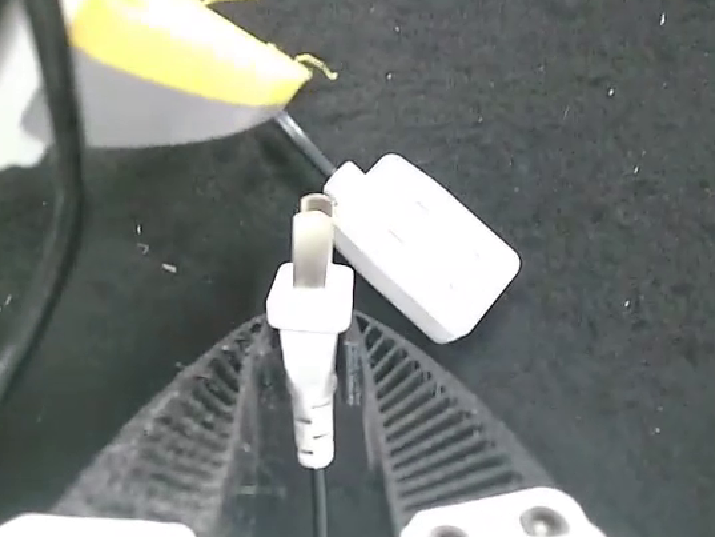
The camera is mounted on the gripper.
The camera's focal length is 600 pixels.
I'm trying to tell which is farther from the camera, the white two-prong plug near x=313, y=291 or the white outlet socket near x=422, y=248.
I'd go with the white outlet socket.
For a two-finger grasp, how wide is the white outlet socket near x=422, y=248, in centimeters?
Roughly 3.2 centimeters.
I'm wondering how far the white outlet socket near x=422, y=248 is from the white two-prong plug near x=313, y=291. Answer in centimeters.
That's roughly 5.1 centimeters.
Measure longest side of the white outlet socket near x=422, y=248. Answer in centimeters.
Maybe 5.4 centimeters.
